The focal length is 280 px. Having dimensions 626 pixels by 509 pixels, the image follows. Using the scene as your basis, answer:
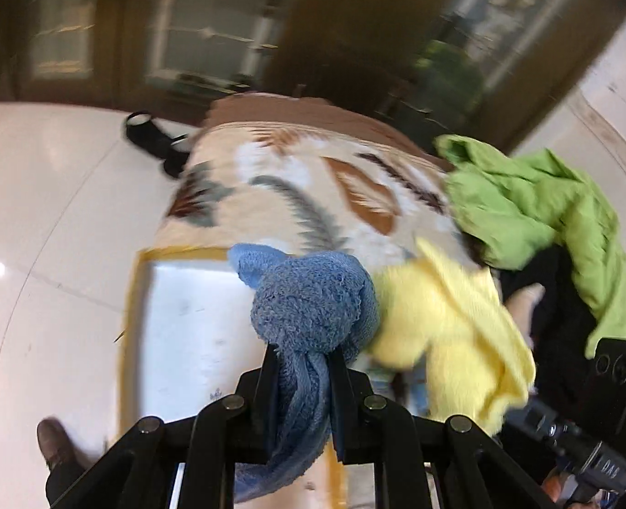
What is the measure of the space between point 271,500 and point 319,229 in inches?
13.01

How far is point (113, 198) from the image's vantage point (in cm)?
72.0

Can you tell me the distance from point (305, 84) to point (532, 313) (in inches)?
37.80

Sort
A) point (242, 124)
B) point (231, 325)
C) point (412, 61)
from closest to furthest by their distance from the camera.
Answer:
point (231, 325)
point (242, 124)
point (412, 61)

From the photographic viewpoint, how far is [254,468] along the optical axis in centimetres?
8.3

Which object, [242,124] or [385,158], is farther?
[385,158]

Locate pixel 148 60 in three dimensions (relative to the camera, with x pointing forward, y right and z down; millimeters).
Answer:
(766, -624, -770)

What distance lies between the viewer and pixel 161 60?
777 millimetres

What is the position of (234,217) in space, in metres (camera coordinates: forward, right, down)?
(0.339, -0.097, -0.046)

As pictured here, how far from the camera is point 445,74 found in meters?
0.765

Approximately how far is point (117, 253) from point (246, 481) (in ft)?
2.532

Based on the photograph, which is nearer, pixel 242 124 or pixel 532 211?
pixel 242 124

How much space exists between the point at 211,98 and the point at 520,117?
123.5cm

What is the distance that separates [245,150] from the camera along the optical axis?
0.406m

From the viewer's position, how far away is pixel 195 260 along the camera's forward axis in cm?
26.6

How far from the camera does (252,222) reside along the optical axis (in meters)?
0.345

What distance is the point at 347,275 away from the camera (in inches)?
4.38

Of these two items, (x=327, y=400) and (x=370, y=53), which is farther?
(x=370, y=53)

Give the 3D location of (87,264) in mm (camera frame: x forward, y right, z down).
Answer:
(595, -616, 14)

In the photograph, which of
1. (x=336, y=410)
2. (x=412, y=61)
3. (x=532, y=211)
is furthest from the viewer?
(x=412, y=61)

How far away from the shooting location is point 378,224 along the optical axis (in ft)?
1.399

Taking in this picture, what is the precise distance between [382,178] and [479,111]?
29.56 inches

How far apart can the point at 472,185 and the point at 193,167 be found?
52.2 cm
